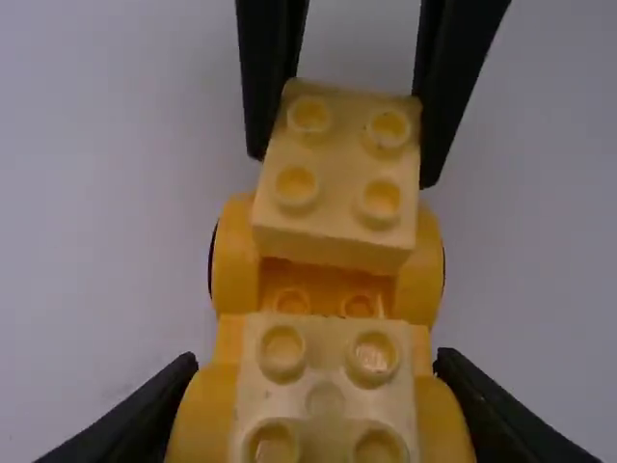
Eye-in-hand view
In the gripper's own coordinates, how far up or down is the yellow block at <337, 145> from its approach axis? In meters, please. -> up: 0.05
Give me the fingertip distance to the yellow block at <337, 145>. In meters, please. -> 0.06
